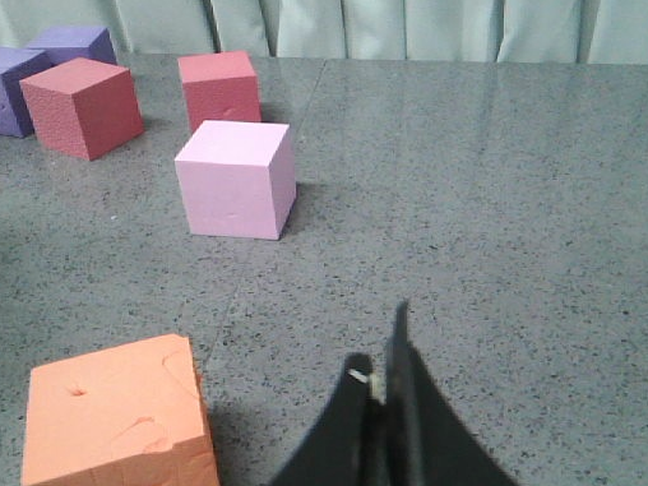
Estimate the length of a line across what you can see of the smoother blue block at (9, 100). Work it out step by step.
Actual span ≈ 7.8 cm
Edge pixels: (9, 47), (9, 134)
Apparent span = 134 - 47 = 87 px
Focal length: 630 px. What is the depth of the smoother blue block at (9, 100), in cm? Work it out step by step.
Depth = focal length × actual span / apparent span = 630 × 7.8 / 87 = 56.5 cm
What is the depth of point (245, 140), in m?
0.43
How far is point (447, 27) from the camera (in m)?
0.70
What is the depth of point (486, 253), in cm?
42.3
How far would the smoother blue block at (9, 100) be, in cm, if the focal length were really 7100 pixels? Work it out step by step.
Depth = focal length × actual span / apparent span = 7100 × 7.8 / 87 = 636.6 cm
